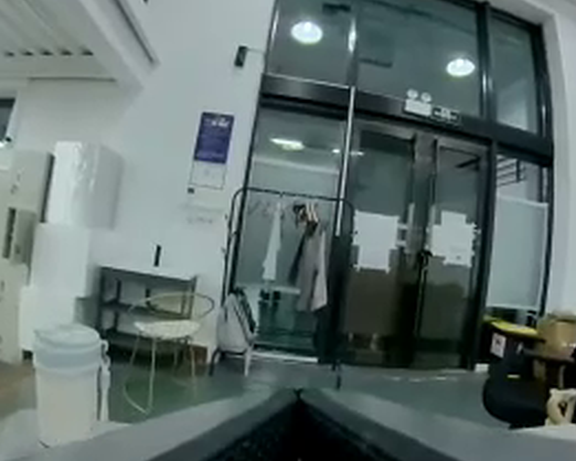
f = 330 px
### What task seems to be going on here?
No clear task is visible

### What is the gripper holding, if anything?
Nothing visible

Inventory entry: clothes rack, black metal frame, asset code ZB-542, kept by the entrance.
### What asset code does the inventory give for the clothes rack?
ZB-542

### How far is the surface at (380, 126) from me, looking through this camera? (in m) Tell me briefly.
The camera is 3.06 meters from the surface at (380, 126).

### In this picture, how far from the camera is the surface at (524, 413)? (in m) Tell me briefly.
About 1.17 meters from the camera.

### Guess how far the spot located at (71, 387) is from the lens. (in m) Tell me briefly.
0.35 meters, roughly.

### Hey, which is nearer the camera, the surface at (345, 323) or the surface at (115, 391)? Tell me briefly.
The surface at (115, 391) is the nearer one.

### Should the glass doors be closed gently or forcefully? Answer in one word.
Gently

